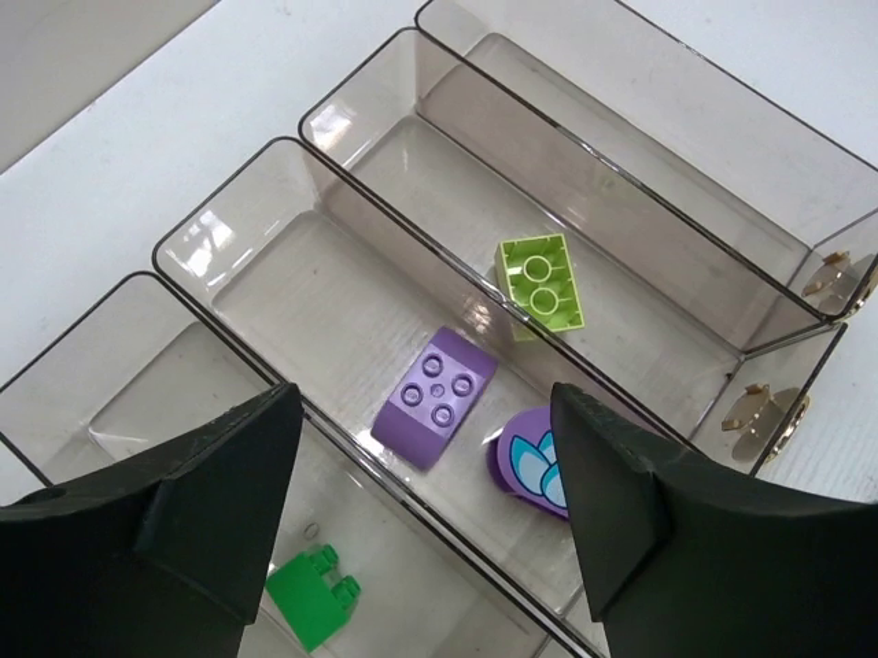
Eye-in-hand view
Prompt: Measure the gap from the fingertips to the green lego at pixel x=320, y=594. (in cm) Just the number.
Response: 10.5

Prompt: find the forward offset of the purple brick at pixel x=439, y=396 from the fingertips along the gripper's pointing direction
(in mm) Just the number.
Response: 45

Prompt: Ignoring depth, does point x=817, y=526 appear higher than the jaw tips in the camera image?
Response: No.

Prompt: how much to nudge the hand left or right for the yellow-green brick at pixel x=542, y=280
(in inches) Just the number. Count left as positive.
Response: -2.1

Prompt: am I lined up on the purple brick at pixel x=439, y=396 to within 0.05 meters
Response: No.

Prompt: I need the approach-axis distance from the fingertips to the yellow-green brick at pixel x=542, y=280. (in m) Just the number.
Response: 0.097

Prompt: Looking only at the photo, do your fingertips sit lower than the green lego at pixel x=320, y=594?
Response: No.

